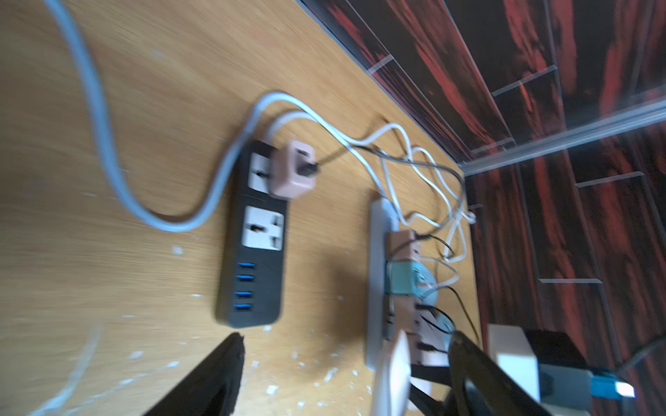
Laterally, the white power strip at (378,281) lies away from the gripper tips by 2.1 in to the right.
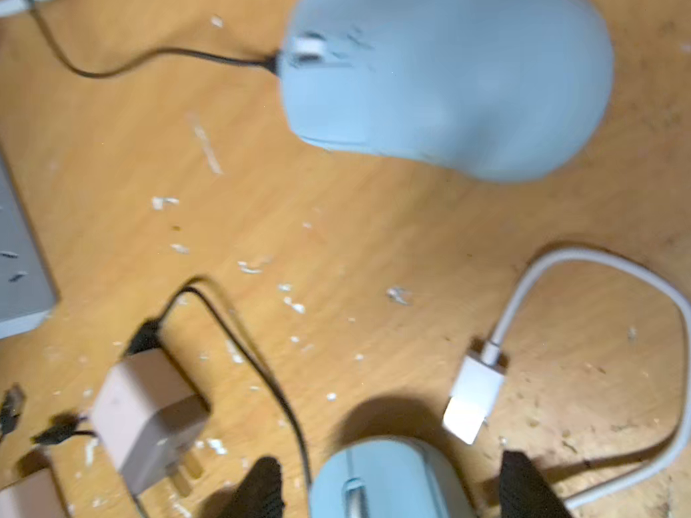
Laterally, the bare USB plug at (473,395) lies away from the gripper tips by 1.2 in to the right.
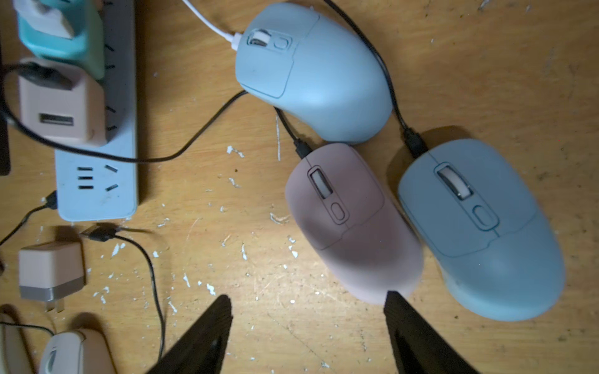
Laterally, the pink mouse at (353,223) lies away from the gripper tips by 1.1 in to the right.
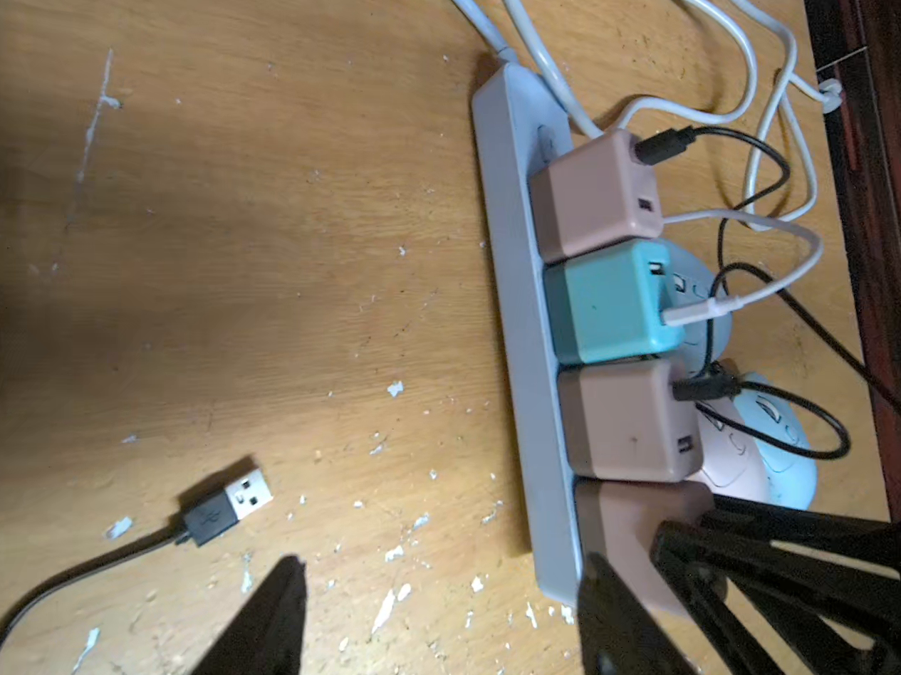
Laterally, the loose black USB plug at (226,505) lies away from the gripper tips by 2.7 in to the left.
